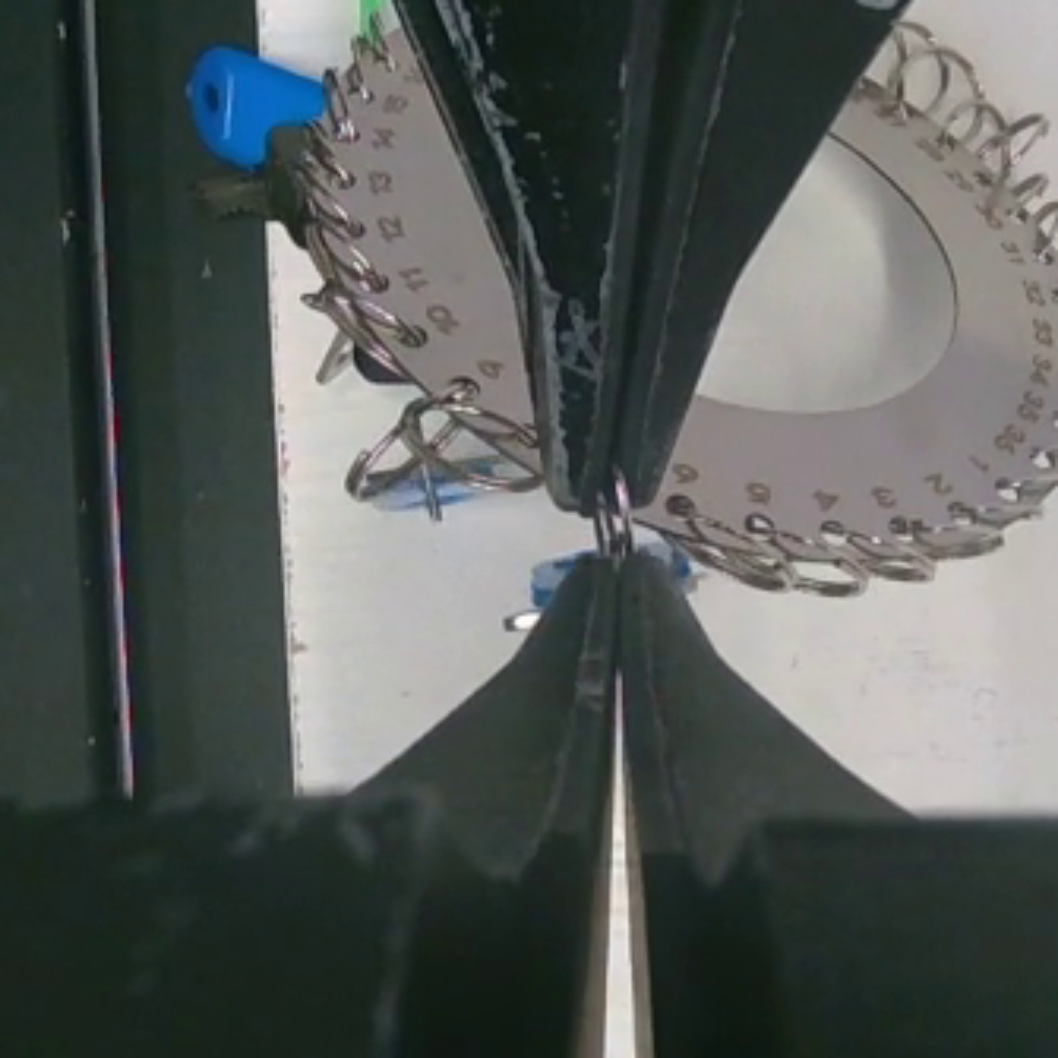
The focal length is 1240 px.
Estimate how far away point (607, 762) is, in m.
0.09
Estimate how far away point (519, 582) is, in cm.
25.3
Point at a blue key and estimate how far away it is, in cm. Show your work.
Location: (241, 96)
Endpoints: (230, 159), (267, 65)
Size in the image = √((267 - 230)² + (159 - 65)²) = 101 px
Physical size ≈ 2.0 cm
Distance from the camera = focal length · physical size / size in the image = 1240 · 2.0 / 101 = 24.6 cm
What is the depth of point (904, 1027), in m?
0.03
